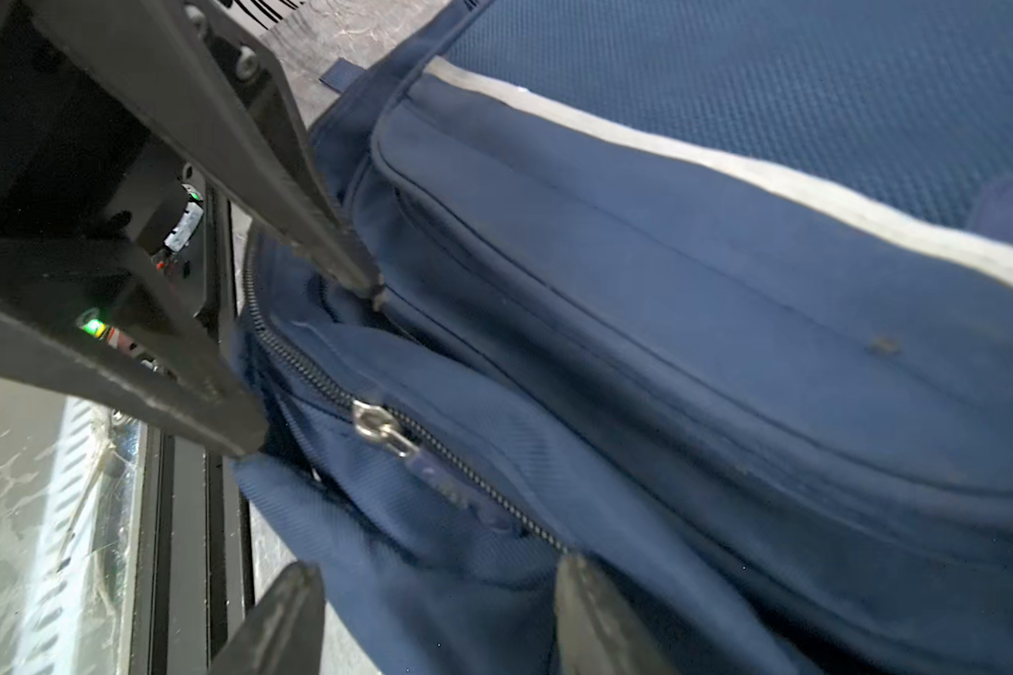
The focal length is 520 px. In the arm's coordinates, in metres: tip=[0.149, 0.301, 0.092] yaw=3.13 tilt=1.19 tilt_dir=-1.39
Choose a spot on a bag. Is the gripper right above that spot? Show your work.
Bag: at (754, 306)
Going straight down, the gripper lands at: (474, 600)
Gap right in the picture ≈ 0.068 m
Gap up in the picture ≈ 0.039 m
Picture right, in the arm's axes = (cos(yaw), sin(yaw)) = (cos(3.13), sin(3.13)) = (-1.000, 0.012)
Picture up, in the arm's axes = (-sin(yaw), cos(yaw)) = (-0.012, -1.000)
Move = gap right × picture right + gap up × picture up = 0.068 × (-1.000, 0.012) + 0.039 × (-0.012, -1.000) = (-0.068, -0.038) m
New position = tip + move = (0.149, 0.301) + (-0.068, -0.038) = (0.081, 0.263) m
Length of the move = √((-0.068)² + (-0.038)²) = 0.078 m
Lined up (within 0.02 m)? 0.078 ≥ 0.02, so no
